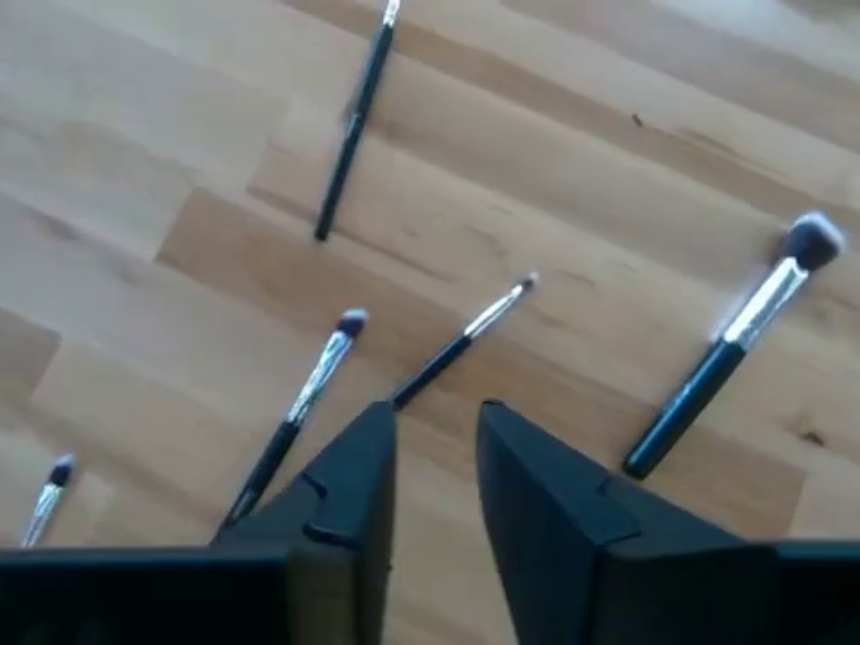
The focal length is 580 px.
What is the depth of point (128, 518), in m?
0.229
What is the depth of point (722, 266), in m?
0.258
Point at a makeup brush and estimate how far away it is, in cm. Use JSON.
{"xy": [814, 240], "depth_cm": 25.3}
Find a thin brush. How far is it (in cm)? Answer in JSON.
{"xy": [352, 321], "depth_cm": 24.5}
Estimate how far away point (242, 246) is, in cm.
24.9
